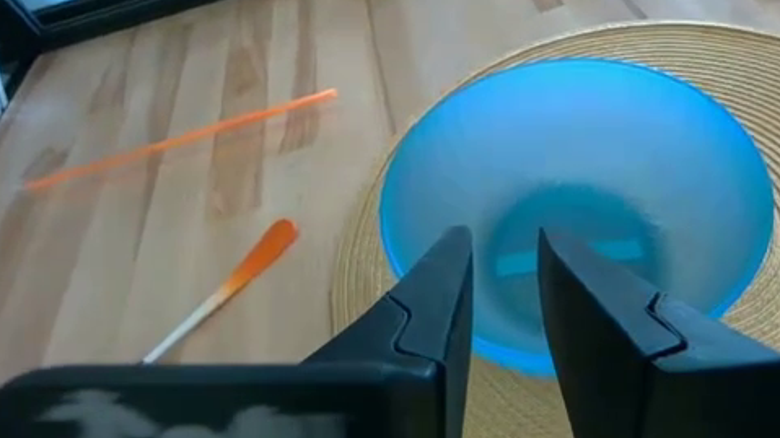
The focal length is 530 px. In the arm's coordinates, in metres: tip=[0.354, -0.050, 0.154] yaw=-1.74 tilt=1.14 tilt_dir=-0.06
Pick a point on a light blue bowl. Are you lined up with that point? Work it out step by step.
Light blue bowl: at (585, 145)
Where the gripper would land if it went straight down: below the picture
Error right in the picture ≈ 0.028 m
Error up in the picture ≈ 0.164 m
Picture right, in the arm's axes = (cos(yaw), sin(yaw)) = (cos(-1.74), sin(-1.74)) = (-0.168, -0.986)
Picture up, in the arm's axes = (-sin(yaw), cos(yaw)) = (0.986, -0.168)
Move = error right × picture right + error up × picture up = 0.028 × (-0.168, -0.986) + 0.164 × (0.986, -0.168) = (0.157, -0.055) m
Goal = tip + move = (0.354, -0.050) + (0.157, -0.055) = (0.511, -0.105) m
Length of the move = √(0.157² + (-0.055)²) = 0.166 m
Lined up (within 0.02 m)? 0.166 ≥ 0.02, so no
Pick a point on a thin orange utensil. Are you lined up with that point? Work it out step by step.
Thin orange utensil: at (280, 235)
Where the gripper would land if it went straight down: below the picture
Error right in the picture ≈ -0.170 m
Error up in the picture ≈ 0.142 m
Picture right, in the arm's axes = (cos(yaw), sin(yaw)) = (cos(-1.74), sin(-1.74)) = (-0.168, -0.986)
Picture up, in the arm's axes = (-sin(yaw), cos(yaw)) = (0.986, -0.168)
Move = error right × picture right + error up × picture up = -0.170 × (-0.168, -0.986) + 0.142 × (0.986, -0.168) = (0.169, 0.144) m
Goal = tip + move = (0.354, -0.050) + (0.169, 0.144) = (0.523, 0.094) m
Length of the move = √(0.169² + 0.144²) = 0.222 m
Lined up (within 0.02 m)? 0.222 ≥ 0.02, so no
